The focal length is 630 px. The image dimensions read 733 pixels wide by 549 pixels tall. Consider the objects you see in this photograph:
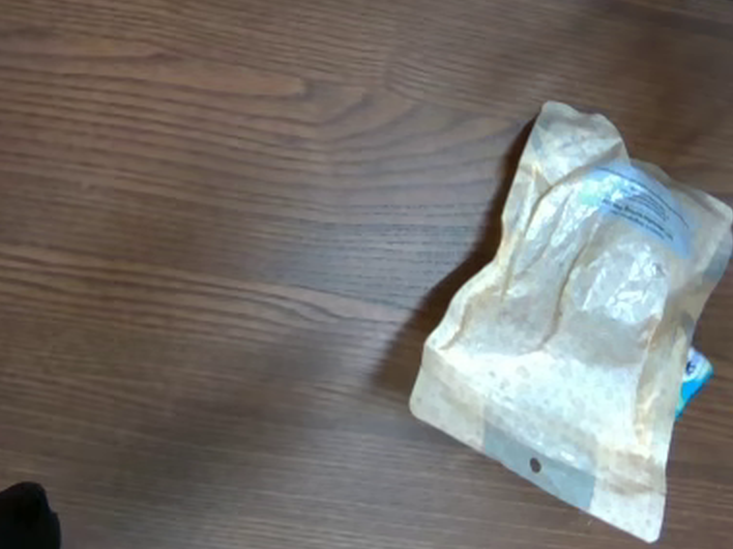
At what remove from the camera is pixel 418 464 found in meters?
0.37

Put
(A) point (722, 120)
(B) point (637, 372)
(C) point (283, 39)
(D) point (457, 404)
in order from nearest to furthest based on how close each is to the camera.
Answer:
1. (D) point (457, 404)
2. (B) point (637, 372)
3. (C) point (283, 39)
4. (A) point (722, 120)

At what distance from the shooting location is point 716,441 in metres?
0.40

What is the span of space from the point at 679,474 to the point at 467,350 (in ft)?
0.60

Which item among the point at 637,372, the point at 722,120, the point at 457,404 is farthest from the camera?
the point at 722,120

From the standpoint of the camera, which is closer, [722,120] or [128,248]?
[128,248]

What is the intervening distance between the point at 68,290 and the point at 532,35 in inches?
12.47

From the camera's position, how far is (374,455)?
37.0 cm

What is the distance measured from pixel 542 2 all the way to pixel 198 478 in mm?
356

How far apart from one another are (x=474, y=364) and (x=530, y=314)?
4.7 centimetres

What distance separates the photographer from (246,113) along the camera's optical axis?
0.37 metres

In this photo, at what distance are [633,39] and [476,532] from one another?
32.6cm

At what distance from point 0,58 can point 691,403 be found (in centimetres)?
46.3

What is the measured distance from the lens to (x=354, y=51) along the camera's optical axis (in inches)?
14.96

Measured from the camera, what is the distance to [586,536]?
386mm

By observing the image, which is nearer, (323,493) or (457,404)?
(457,404)

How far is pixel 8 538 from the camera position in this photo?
0.08 meters

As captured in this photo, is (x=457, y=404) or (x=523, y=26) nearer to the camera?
(x=457, y=404)

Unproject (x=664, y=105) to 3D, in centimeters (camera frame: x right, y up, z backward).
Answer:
(19.1, 10.9, -40.7)

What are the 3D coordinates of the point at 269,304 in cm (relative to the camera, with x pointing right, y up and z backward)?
(-5.6, -1.8, -36.5)

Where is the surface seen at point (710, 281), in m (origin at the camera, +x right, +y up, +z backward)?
(0.208, -0.004, -0.378)

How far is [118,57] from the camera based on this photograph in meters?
0.36

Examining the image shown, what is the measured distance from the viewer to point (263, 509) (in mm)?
360
